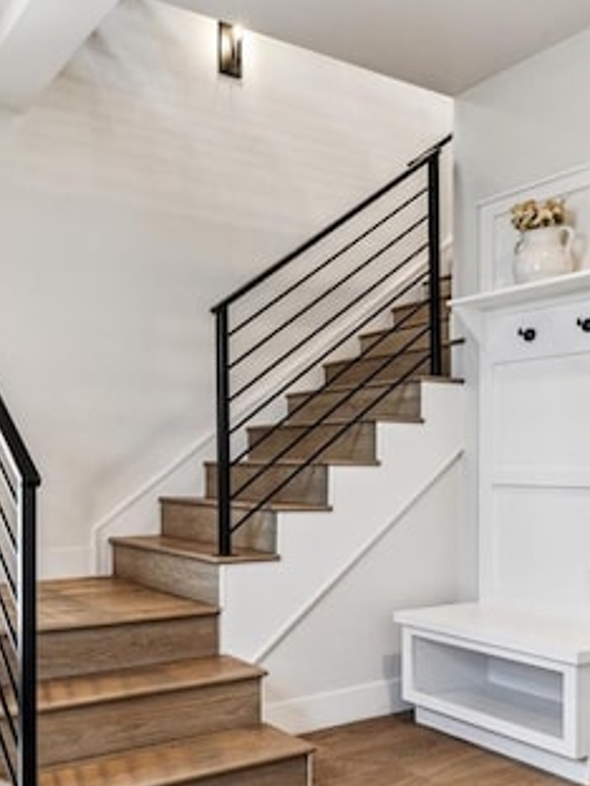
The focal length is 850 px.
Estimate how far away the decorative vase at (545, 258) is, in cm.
314.6
